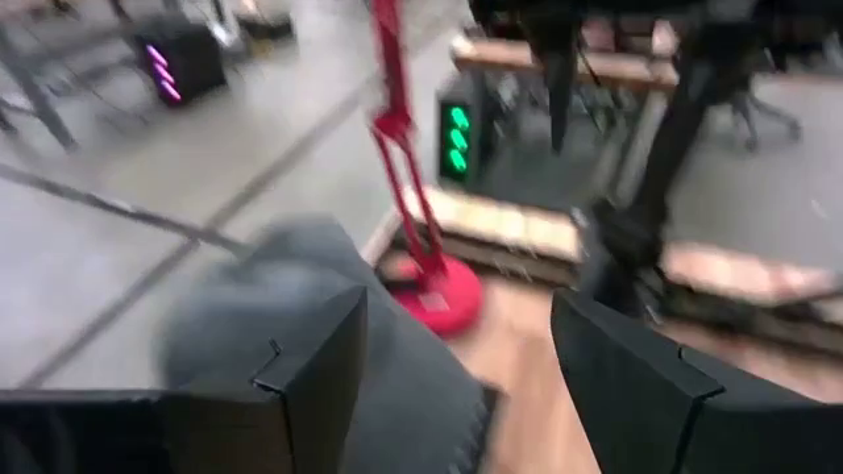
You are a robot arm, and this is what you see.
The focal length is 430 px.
Question: Checking: how far is the grey hat near (264, 303) from my camera right now?
Answer: Close to 25.0 centimetres.

Question: Test item: indicate whether the grey hat near (264, 303) is located left or right of the gripper.
Answer: Left, that's it.

